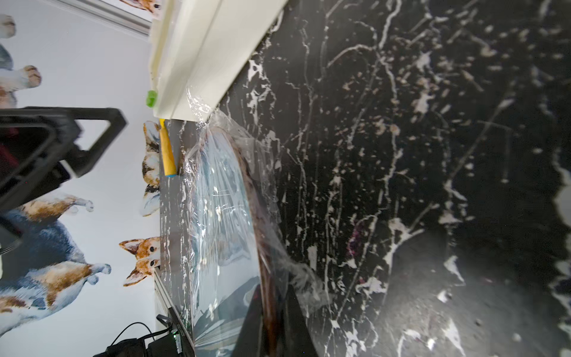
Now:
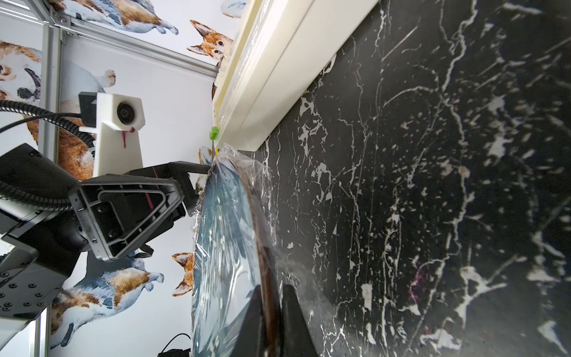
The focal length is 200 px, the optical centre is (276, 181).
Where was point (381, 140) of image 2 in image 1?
[325, 103]
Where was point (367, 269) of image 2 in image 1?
[312, 232]
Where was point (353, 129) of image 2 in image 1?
[300, 93]
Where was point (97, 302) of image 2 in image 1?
[23, 304]
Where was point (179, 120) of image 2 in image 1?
[114, 88]
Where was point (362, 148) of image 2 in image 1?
[308, 112]
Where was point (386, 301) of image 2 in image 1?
[329, 259]
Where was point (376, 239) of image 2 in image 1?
[320, 203]
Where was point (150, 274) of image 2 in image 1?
[93, 266]
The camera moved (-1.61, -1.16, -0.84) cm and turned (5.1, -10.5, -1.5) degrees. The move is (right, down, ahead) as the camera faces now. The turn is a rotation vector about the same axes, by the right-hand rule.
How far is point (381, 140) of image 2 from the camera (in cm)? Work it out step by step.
Same point in image 1: (325, 103)
Lens distortion: small, but non-square pixels can throw off triangulation
Depth by eye ≈ 16.2 cm
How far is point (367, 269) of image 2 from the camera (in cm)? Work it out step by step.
Same point in image 1: (312, 232)
Lens distortion: small
Corrected for the turn = (312, 232) rotated by (-5.1, 10.5, 1.5) degrees = (352, 256)
Parallax in x = 352 - 367 = -15 px
Pixels from centre = 352 - 276 = 76 px
Depth = (focal length * move right - pixels from centre * move ahead) / parallax = (200 * (-1.61) - 76 * (-0.84)) / (-15) = (-322 - (-63.84)) / (-15) = -258.16 / (-15) = 17.2 cm
